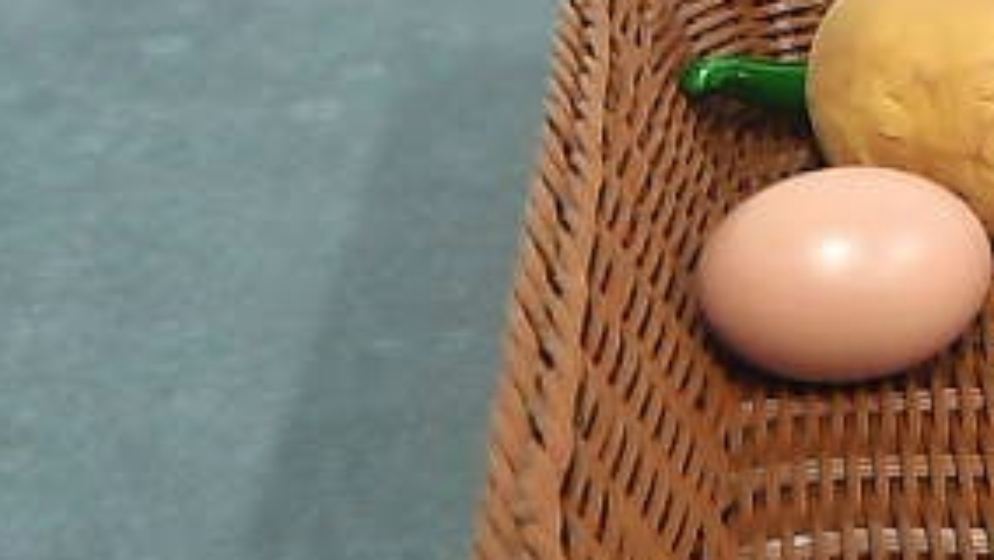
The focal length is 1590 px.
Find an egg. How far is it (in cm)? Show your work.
Position in the image: (845, 271)
Edges: (698, 274), (992, 274)
Size in pixels = 992 - 698 = 294 px
Actual size ≈ 5.8 cm
Depth = focal length * actual size / size in pixels = 1590 * 5.8 / 294 = 31.4 cm
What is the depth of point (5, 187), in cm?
44.5
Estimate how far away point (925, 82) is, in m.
0.337
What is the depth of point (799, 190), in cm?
31.6
